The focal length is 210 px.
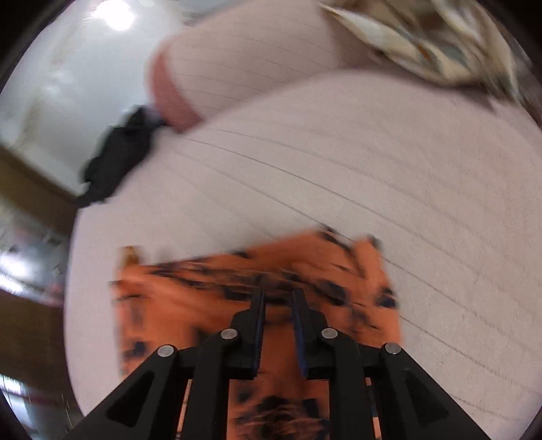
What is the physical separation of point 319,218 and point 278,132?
15.1 cm

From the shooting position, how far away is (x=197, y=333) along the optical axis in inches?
4.95

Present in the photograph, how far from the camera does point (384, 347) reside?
63 mm

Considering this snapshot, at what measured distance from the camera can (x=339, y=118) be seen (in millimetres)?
237

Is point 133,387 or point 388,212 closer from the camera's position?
point 133,387

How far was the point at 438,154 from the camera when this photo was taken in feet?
0.556

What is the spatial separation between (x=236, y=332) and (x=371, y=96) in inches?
13.41

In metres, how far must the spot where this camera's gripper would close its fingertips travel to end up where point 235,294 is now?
0.030

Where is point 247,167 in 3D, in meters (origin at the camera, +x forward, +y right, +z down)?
(0.258, -0.035, -0.092)

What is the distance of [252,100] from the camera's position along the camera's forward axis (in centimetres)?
35.1

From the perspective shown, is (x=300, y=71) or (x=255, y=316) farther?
(x=300, y=71)

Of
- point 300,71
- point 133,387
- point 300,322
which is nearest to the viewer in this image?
point 133,387

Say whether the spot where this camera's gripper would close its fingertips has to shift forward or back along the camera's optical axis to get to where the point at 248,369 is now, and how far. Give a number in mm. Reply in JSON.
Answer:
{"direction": "back", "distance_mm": 65}

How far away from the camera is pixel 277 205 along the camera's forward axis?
0.219 metres

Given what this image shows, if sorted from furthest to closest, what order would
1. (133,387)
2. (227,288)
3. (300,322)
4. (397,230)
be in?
(397,230), (227,288), (300,322), (133,387)

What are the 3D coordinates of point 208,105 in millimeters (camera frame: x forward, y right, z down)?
(351, -136, -273)

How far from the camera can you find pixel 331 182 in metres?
0.206

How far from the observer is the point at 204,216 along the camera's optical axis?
253 mm

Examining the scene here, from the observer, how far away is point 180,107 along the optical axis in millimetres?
350

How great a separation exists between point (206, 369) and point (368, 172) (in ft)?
0.709

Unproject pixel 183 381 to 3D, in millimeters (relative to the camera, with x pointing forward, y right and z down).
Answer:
(61, -35, 56)

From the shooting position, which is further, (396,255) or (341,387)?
(396,255)

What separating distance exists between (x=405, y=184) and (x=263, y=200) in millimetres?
155

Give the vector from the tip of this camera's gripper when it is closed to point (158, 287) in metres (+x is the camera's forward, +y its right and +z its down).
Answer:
(0.014, -0.093, 0.004)

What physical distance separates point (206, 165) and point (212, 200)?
0.077 meters

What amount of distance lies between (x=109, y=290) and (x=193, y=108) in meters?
0.398

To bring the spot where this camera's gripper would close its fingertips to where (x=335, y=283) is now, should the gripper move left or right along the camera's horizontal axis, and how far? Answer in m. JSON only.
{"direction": "right", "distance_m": 0.041}
